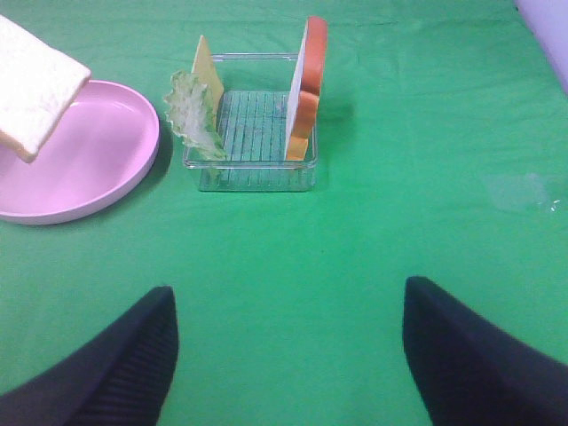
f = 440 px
Input: Which is closer: pixel (550, 145), pixel (237, 246)?
Output: pixel (237, 246)
Input: Would you say pixel (3, 199) or pixel (232, 106) is farther from the camera?
Output: pixel (232, 106)
Input: What's the distance to pixel (474, 407) from the camera position (centimetres)? Just the number.
Output: 8.3
Input: Please compute the straight-line distance between pixel (474, 407) and pixel (3, 199). Answer in centimetres. Just the number.
Output: 48.5
Input: Pixel (206, 66) or pixel (453, 29), which one's closer?
Output: pixel (206, 66)
Input: what is distance between pixel (550, 145) and pixel (453, 29)
Answer in centimetres. Just the number.
Output: 25.5
Input: What distance is there between pixel (237, 246) and pixel (206, 66) (centimetres)? Just the number.
Output: 23.1
